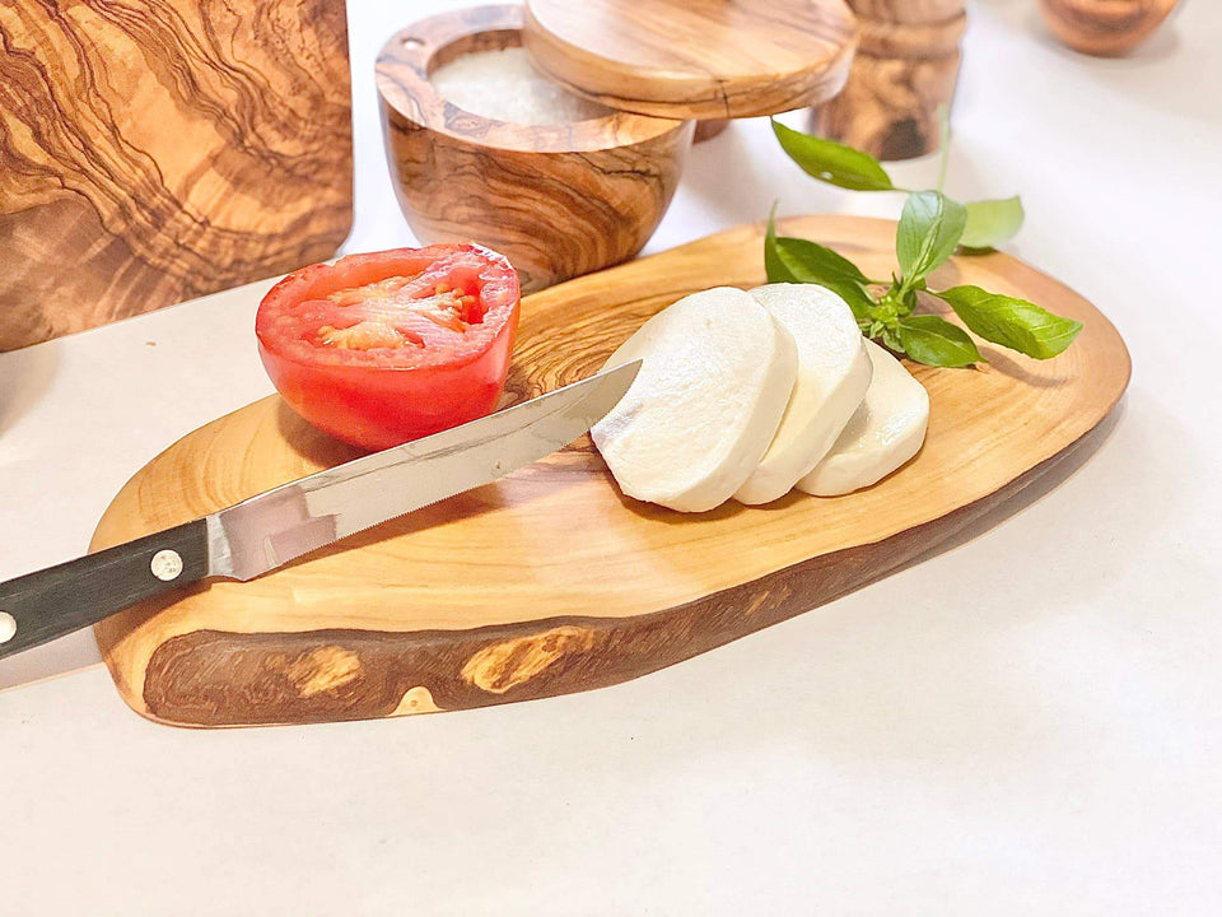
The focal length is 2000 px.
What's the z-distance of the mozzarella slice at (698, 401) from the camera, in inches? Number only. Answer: 21.4
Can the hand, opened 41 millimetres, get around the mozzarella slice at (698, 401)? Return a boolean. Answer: False
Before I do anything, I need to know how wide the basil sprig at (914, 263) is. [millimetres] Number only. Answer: 73
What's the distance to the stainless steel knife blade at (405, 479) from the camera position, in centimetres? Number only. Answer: 53.1
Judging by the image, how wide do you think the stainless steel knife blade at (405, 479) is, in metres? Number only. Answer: 0.017
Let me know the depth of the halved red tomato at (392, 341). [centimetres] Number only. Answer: 54.6
